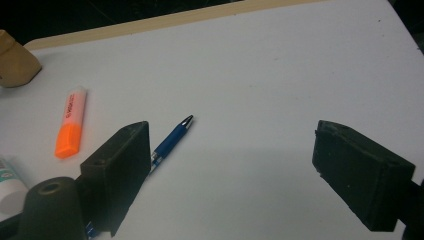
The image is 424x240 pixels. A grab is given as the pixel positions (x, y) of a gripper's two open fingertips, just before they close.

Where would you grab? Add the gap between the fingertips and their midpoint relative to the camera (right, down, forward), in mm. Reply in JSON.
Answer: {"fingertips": [[59, 125], [92, 110]], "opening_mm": 48, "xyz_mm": [-180, -2, 288]}

